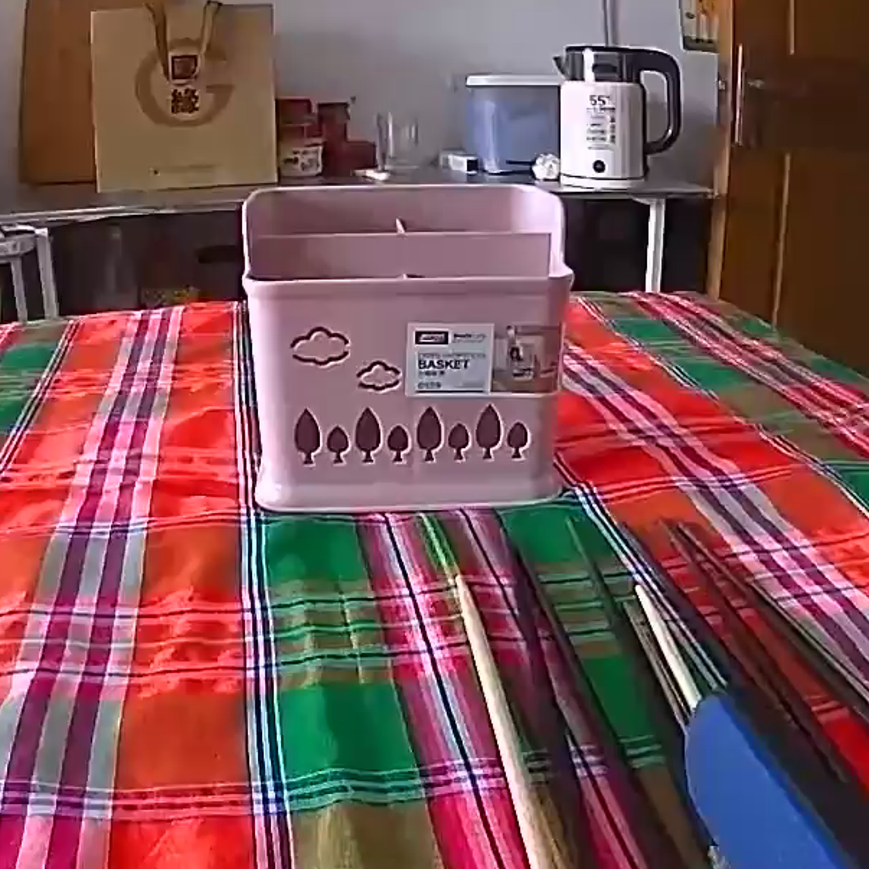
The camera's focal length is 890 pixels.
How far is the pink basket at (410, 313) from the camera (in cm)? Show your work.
Real size ~ 13.7 cm
Edge pixels: (253, 352), (560, 343)
Apparent size = sqrt((560 - 253)**2 + (352 - 343)**2) = 307 px
Distance = focal length * real size / apparent size = 890 * 13.7 / 307 = 39.7 cm
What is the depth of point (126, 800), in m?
0.240
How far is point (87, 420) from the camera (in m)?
0.514
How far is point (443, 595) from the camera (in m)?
0.341
